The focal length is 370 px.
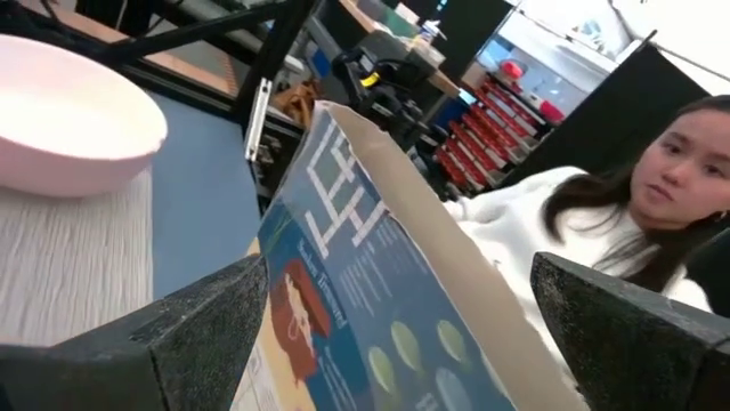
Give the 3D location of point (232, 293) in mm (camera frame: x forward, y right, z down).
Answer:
(84, -31, 19)

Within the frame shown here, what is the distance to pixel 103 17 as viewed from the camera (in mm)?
772

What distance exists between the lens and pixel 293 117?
1196mm

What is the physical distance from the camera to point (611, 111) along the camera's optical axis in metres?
1.64

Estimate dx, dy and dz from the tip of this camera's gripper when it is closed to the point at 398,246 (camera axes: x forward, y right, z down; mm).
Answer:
(66, 5, -1)

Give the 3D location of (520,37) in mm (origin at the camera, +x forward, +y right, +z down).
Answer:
(3845, 1605, -1802)

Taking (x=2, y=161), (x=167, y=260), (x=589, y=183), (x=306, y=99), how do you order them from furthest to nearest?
(x=306, y=99), (x=589, y=183), (x=167, y=260), (x=2, y=161)

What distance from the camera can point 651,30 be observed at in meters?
3.40

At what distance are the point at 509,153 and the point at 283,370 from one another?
344.5 centimetres

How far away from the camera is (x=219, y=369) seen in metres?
0.08

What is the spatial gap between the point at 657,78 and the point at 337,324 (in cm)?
186.4

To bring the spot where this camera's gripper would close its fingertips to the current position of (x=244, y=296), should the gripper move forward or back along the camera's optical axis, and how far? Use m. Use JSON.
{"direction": "back", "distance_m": 0.020}

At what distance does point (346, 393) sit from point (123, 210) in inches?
13.61

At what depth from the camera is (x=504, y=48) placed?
12.502 ft

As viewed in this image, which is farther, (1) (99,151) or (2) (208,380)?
(1) (99,151)

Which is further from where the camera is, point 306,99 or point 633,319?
point 306,99

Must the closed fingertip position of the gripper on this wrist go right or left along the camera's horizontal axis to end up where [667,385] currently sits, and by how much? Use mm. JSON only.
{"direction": "right", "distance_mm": 42}

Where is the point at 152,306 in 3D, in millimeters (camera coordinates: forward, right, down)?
(73, -43, 19)

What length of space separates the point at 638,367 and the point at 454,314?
0.261 ft

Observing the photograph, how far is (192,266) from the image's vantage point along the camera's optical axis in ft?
1.32

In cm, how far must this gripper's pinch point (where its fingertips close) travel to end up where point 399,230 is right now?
6.8

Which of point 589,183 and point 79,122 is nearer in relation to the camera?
point 79,122

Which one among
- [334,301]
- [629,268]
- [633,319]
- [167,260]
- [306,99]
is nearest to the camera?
[633,319]

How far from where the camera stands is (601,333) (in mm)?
79

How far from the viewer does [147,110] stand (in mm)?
422

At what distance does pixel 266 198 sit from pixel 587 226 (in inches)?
20.46

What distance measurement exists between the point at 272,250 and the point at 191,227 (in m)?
0.24
